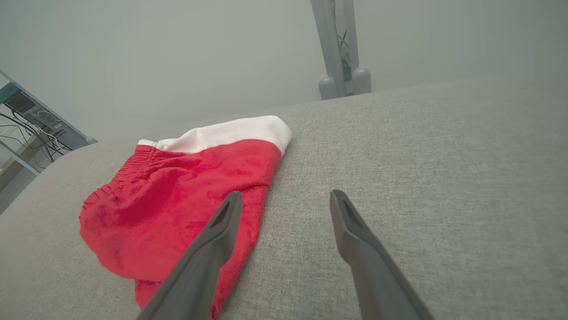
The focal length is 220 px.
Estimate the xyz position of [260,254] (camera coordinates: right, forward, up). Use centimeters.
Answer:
(-1.8, 16.0, -5.6)

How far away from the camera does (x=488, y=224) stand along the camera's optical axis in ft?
0.369

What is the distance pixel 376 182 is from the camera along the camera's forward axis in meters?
0.161

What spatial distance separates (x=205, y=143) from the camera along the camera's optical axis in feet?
0.728

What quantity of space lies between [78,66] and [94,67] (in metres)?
0.064

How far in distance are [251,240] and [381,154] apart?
123mm

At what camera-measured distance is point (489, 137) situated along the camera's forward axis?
0.147 meters

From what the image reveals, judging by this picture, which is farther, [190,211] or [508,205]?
[190,211]

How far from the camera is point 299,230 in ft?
0.528

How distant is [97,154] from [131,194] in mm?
283

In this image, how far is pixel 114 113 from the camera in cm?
75.6

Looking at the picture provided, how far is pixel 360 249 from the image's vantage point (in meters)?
0.077

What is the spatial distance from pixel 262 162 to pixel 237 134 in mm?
49

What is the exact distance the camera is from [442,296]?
4.00 inches

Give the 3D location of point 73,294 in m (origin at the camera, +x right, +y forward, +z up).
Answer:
(-0.192, 0.189, -0.106)

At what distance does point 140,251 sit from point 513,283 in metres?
0.217

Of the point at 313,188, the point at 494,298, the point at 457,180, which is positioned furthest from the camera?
the point at 313,188

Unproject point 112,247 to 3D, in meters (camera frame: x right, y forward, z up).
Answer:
(-0.130, 0.162, -0.053)

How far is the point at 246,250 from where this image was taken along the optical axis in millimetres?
152

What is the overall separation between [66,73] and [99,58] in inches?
7.47

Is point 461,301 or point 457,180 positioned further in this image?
point 457,180

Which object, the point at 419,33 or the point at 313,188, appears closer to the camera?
the point at 313,188

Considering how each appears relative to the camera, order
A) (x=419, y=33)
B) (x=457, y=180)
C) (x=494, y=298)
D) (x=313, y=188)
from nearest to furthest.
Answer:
(x=494, y=298) → (x=457, y=180) → (x=313, y=188) → (x=419, y=33)
